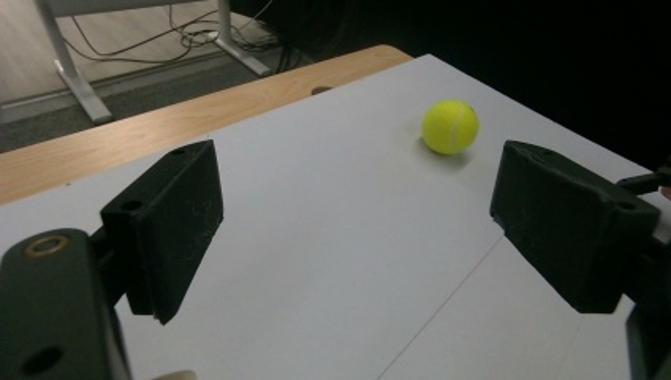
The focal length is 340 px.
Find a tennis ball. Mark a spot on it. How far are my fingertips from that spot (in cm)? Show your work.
Where the fingertips would meet: pixel (350, 175), depth ≈ 10.8 cm
Tennis ball: pixel (450, 124), depth ≈ 39.3 cm
Forward = object depth − fingertip depth = 39.3 − 10.8 = 28.5 cm
Right of the fingertips ≈ 12.7 cm
Down from the fingertips ≈ -7.1 cm
Total distance = √(forward² + right² + down²) = √(28.5² + 12.7² + (-7.1)²) = 32.0 cm
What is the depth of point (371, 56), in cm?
65.8
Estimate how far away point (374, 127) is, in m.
0.454
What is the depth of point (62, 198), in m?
0.302
